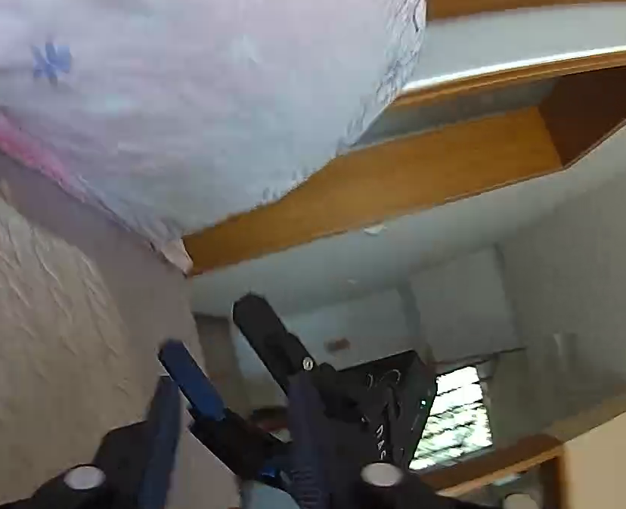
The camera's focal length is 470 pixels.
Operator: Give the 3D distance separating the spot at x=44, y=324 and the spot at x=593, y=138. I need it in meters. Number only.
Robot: 1.70
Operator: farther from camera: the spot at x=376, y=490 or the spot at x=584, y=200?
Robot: spot at x=584, y=200
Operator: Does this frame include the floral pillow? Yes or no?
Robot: Yes
